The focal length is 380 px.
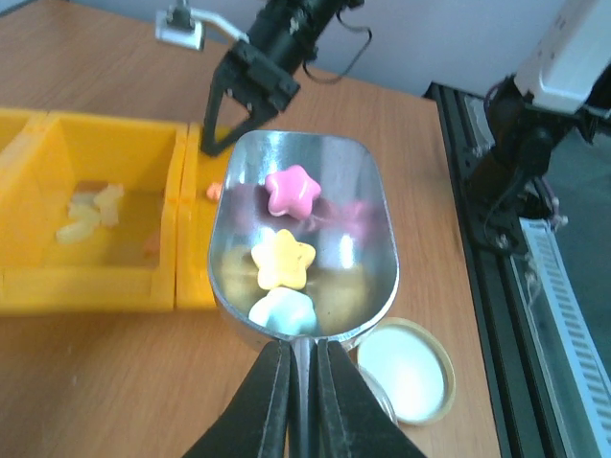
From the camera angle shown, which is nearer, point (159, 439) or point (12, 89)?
point (159, 439)

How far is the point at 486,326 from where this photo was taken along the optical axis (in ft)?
1.238

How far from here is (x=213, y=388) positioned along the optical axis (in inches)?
10.94

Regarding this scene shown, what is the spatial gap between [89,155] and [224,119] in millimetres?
195

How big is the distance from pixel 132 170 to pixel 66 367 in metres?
0.192

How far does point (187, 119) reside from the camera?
489 mm

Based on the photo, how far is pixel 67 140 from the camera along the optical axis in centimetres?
34.1

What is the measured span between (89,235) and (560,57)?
1.539 feet

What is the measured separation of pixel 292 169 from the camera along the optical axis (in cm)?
13.8

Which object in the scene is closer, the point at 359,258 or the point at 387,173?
the point at 359,258

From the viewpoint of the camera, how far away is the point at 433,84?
2.367ft

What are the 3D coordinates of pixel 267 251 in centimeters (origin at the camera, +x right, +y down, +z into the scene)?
(-1.3, 0.8, 12.5)

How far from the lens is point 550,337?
14.76 inches

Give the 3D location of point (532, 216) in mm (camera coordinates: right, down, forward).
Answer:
(305, -17, 502)

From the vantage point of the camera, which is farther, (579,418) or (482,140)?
(482,140)

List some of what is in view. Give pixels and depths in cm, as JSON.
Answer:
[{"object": "scoop", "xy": [329, 162], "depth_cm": 14.2}]

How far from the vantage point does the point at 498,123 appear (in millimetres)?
427

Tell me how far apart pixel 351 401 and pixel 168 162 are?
353 mm
